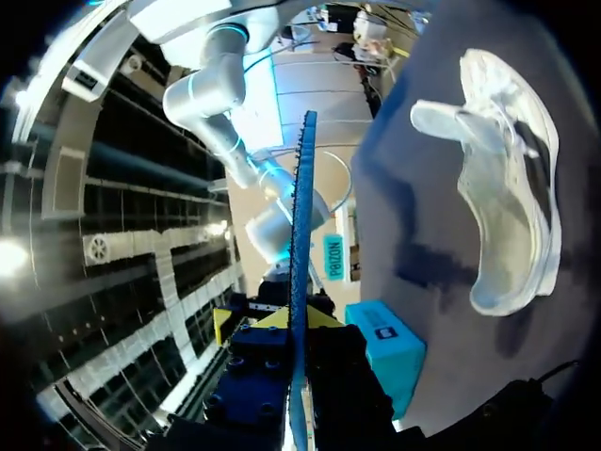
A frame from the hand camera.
1. Where along the depth axis is the insole @ (300, 273), counting from the camera? No need to be exact. Say it as you would aloud.
Nine centimetres
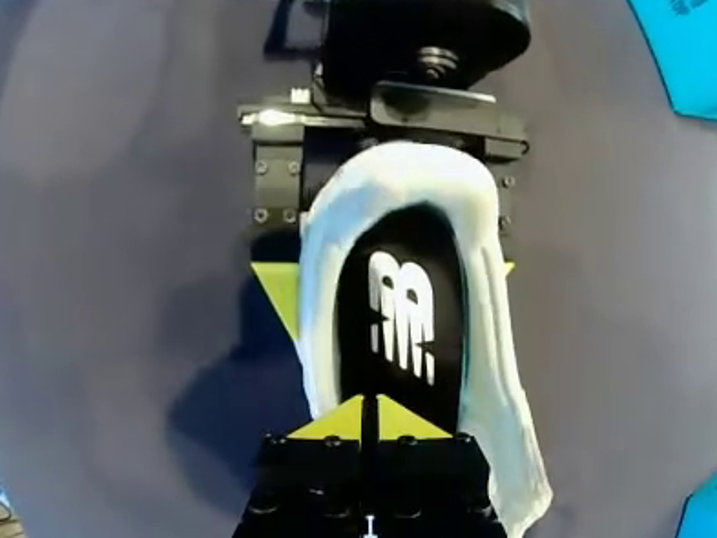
2. Where along the depth axis is pixel (548, 276), counting from the camera? No need to be exact. Say it as you would aloud.
Twenty-two centimetres
